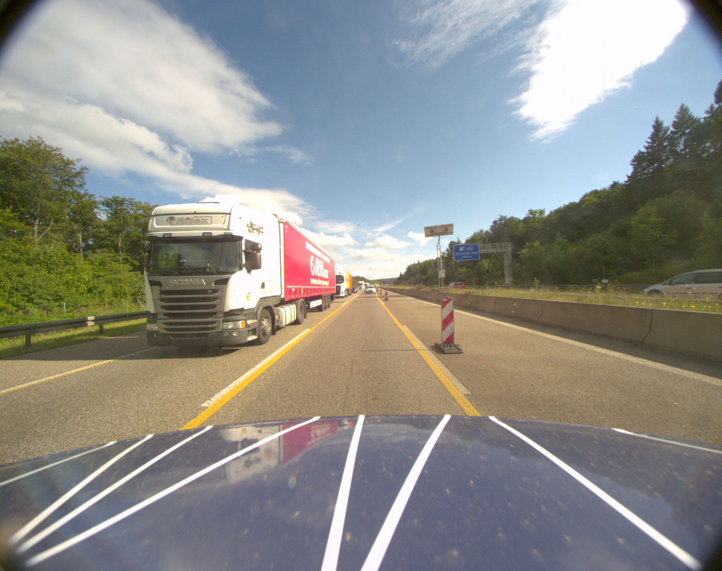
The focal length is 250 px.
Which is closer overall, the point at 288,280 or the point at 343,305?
the point at 288,280

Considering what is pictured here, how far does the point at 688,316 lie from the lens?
17.5ft

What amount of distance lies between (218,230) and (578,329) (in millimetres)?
10087

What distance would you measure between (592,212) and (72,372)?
93467 mm

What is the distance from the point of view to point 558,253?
38596 millimetres

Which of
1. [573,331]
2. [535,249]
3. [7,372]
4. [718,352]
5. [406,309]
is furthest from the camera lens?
[535,249]

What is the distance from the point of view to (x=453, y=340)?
228 inches

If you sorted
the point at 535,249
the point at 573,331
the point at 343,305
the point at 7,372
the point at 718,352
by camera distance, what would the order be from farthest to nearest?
the point at 535,249 > the point at 343,305 > the point at 573,331 > the point at 7,372 > the point at 718,352

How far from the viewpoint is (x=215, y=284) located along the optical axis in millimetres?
5870

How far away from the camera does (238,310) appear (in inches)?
229

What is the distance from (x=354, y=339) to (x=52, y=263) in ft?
68.8

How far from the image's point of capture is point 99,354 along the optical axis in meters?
6.99

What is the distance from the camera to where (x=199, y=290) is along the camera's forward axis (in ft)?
18.4

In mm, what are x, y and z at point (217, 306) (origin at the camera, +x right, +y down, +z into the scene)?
(-3288, 416, 5746)

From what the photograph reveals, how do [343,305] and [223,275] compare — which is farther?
[343,305]

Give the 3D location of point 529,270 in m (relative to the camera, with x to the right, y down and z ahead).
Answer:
(29.67, -3.21, 45.10)

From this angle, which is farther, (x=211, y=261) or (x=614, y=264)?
(x=614, y=264)

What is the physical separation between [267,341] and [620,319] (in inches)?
363

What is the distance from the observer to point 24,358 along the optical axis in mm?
6738

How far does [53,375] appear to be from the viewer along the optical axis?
17.5ft

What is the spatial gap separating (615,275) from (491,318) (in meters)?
30.3

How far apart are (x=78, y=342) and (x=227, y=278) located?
7442 millimetres

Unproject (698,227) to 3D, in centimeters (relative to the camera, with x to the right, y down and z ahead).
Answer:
(3764, -679, 2840)
